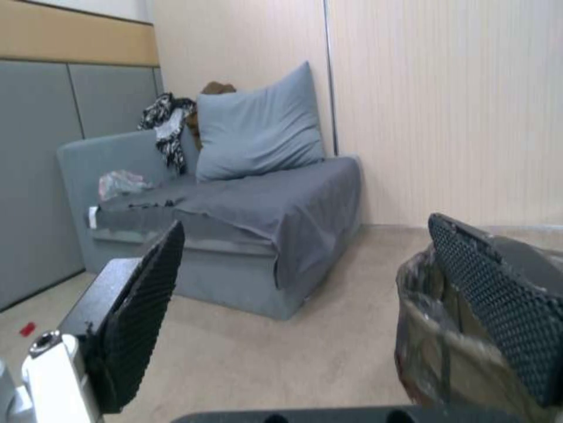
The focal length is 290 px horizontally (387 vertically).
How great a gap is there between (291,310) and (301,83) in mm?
921

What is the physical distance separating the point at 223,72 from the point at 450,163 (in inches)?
52.12

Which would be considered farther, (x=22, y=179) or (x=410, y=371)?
(x=22, y=179)

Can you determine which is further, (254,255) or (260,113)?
(260,113)

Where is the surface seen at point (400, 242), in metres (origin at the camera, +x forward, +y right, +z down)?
(1.316, 0.540, 0.101)

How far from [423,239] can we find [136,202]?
4.275 ft

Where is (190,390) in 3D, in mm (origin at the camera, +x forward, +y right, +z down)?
(716, -234, 336)

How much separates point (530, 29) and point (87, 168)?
6.932 ft

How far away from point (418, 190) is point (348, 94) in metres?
0.49

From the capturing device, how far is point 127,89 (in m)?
1.89

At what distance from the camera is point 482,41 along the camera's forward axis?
3.682 feet

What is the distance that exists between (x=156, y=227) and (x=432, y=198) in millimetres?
1237

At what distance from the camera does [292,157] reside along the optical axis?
4.620ft

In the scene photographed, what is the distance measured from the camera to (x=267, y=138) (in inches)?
56.31

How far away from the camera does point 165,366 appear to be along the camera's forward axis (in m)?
0.81

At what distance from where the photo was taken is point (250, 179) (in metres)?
1.35

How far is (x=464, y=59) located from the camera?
1164mm

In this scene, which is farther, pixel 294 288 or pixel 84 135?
pixel 84 135

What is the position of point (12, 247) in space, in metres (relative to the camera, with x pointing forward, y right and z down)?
(1.407, -1.361, 0.125)

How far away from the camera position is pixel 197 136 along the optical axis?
6.169ft

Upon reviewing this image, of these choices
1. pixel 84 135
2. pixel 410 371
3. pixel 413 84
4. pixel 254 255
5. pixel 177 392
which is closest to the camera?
pixel 410 371

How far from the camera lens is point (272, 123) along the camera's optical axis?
1.47m

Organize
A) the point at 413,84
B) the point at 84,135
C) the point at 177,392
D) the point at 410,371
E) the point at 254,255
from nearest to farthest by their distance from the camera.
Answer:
the point at 410,371, the point at 177,392, the point at 254,255, the point at 413,84, the point at 84,135
